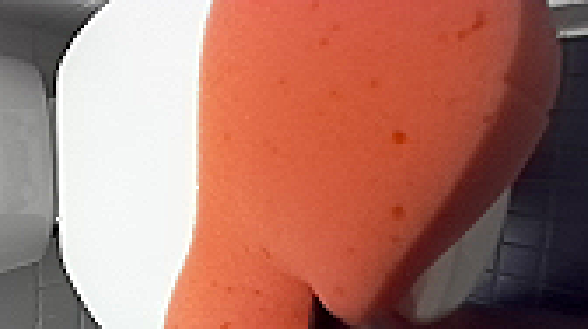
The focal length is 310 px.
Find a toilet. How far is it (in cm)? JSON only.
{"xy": [26, 215], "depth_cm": 46.9}
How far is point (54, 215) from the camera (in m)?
0.500
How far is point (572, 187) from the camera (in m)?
0.478
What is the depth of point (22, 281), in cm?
63.8
